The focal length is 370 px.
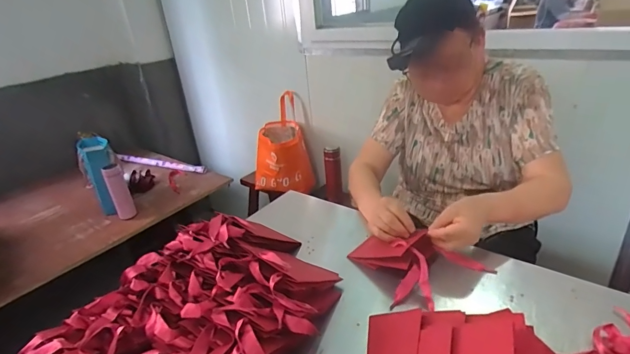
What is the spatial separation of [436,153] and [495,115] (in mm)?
168

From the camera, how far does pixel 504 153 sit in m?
0.924

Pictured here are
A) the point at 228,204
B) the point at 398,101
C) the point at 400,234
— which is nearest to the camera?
the point at 400,234

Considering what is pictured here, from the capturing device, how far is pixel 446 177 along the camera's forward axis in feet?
3.270

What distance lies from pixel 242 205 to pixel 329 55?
0.784 metres

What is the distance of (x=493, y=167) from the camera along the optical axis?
933 millimetres

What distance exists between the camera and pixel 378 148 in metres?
1.014

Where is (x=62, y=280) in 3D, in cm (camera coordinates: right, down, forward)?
(-85.1, 34.8, 126.3)

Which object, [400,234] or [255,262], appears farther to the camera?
[400,234]

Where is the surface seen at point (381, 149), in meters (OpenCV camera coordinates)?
(0.181, -0.073, 1.017)

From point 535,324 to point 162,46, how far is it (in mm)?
2341

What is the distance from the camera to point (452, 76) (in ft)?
2.755

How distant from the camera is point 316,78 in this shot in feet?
5.250

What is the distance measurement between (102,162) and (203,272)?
114.6cm

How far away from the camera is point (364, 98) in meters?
1.513

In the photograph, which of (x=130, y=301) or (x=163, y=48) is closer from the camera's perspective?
(x=130, y=301)

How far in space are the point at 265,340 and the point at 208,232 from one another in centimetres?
25.5

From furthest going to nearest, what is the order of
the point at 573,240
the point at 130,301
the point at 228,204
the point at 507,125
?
the point at 228,204, the point at 573,240, the point at 507,125, the point at 130,301

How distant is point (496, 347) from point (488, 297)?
21.5 centimetres

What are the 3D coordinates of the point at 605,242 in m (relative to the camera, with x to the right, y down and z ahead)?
(0.868, 0.197, 1.120)

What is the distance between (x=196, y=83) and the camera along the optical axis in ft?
6.930

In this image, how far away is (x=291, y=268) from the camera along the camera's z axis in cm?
63.0

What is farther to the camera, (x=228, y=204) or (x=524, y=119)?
(x=228, y=204)
